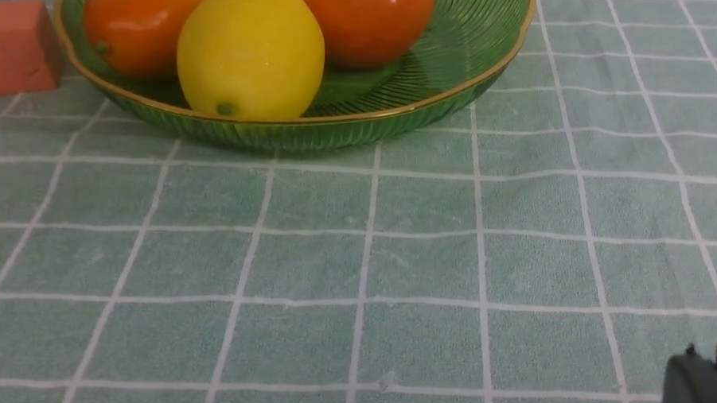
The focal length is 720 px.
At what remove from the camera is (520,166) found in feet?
1.113

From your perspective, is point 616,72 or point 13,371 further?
point 616,72

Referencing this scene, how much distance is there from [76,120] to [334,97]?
0.419ft

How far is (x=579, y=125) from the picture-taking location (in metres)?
0.360

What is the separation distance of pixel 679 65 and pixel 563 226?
0.512 ft

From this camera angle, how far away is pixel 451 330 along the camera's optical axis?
270 mm

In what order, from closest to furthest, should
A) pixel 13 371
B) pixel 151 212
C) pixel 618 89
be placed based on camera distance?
1. pixel 13 371
2. pixel 151 212
3. pixel 618 89

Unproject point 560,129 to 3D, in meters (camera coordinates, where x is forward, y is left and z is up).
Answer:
(0.359, -0.102, 0.037)

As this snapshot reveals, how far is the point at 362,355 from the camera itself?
26.3cm

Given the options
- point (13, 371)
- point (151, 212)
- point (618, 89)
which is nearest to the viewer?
point (13, 371)

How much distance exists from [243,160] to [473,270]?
0.125m

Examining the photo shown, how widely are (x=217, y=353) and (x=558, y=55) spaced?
258mm

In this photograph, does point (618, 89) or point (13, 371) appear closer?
point (13, 371)

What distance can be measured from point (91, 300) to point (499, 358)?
15.8cm

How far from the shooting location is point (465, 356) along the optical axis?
0.261 meters

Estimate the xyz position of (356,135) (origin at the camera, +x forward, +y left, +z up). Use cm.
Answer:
(33.3, 0.1, 3.0)

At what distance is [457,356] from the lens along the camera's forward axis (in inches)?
10.27

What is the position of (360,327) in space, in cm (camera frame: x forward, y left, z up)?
(27.3, -0.1, -4.8)

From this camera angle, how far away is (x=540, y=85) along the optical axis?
0.388 metres

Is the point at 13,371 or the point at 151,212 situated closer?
the point at 13,371

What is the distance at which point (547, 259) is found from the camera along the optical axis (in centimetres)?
29.4

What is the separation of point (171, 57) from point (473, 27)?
167 millimetres

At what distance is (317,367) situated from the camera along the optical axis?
261mm
